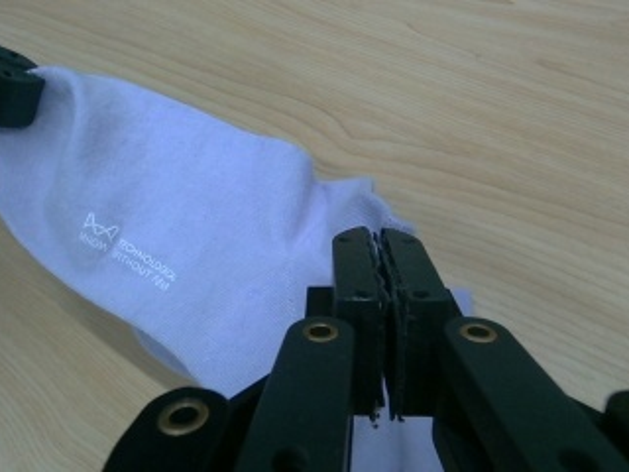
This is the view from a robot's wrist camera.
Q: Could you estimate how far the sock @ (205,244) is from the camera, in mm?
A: I'd estimate 144 millimeters.
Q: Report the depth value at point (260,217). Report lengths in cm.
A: Roughly 14.6 centimeters.
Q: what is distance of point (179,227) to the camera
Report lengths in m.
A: Approximately 0.152 meters.
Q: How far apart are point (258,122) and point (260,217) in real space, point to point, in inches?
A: Just about 5.2 inches.
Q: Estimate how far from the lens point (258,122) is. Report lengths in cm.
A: Depth: 26.1 centimeters.
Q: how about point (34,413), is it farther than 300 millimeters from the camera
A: No
